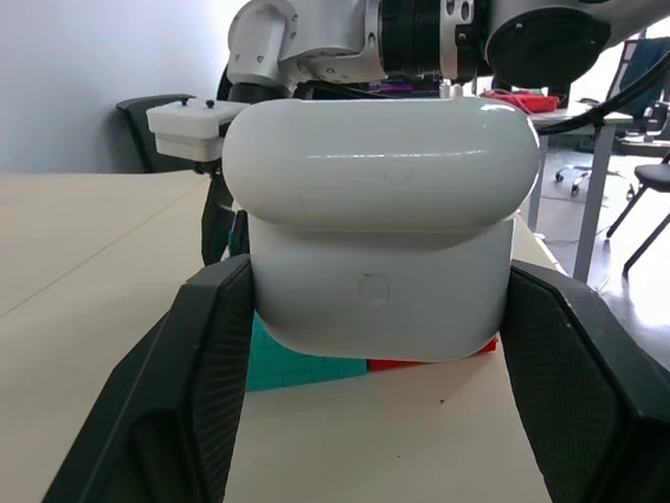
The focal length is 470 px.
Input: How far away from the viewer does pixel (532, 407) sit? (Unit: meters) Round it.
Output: 0.08 meters
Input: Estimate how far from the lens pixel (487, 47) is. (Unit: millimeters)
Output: 268 millimeters
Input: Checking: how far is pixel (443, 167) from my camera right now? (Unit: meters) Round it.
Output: 0.07 meters
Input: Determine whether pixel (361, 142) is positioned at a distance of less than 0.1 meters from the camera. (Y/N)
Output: Y
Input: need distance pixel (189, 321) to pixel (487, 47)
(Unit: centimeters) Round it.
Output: 26 centimeters
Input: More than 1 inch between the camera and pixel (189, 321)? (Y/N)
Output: Y
